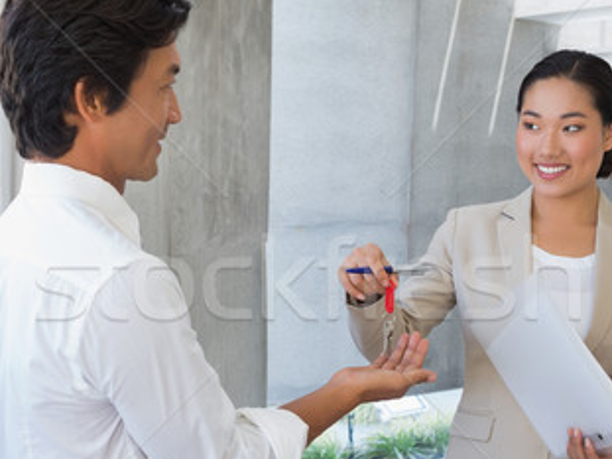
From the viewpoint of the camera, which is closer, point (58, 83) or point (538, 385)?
point (58, 83)

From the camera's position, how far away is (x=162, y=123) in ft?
3.36

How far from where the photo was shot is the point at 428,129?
15.8ft

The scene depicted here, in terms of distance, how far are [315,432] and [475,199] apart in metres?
4.06

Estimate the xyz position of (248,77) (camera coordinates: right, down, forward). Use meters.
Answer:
(-0.17, -0.45, 2.58)

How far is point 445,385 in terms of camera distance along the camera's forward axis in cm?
497

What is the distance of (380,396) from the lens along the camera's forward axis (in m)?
1.18

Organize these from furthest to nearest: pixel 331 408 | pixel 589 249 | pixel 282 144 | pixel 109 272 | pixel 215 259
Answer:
pixel 282 144 → pixel 215 259 → pixel 589 249 → pixel 331 408 → pixel 109 272

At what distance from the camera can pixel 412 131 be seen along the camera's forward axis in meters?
4.80

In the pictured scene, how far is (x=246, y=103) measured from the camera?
8.48 ft

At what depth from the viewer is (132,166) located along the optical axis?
103 cm

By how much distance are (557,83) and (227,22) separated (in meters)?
1.20

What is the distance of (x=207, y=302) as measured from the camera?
8.31 feet

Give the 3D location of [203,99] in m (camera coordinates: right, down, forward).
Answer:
(-0.29, -0.37, 2.42)

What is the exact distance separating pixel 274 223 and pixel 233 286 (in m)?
1.74

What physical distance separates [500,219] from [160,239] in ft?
3.44

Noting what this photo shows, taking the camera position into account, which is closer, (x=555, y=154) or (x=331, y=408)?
(x=331, y=408)

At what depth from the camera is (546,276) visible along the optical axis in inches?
60.7

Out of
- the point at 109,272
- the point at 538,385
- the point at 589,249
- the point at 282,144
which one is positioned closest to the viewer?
the point at 109,272

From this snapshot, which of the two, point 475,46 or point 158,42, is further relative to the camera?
point 475,46

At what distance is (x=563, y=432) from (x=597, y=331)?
8.6 inches

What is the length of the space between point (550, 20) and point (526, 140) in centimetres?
370

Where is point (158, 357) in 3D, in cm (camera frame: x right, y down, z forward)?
(-15, 13, 87)
